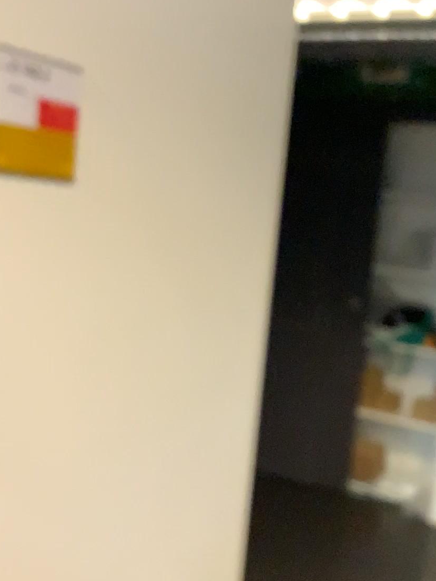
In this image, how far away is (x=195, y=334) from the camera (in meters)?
2.16

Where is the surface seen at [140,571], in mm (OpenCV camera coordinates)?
(-189, 681, 2093)

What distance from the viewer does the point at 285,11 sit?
232 centimetres

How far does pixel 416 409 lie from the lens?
4.70 m

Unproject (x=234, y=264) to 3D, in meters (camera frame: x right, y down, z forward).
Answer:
(0.04, -0.07, 2.27)

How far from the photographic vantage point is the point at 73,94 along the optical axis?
5.54ft

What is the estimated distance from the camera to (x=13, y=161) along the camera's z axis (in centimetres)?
159

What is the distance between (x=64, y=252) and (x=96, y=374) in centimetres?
29

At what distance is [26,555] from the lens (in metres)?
1.74

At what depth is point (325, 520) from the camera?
14.0 feet

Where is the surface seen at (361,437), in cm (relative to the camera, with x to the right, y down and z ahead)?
(80, 82, 476)

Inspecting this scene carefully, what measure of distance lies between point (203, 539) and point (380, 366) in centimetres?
260

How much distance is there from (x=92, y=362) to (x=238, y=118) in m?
0.75

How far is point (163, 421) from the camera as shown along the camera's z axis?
2098 mm

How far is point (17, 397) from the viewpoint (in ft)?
5.49
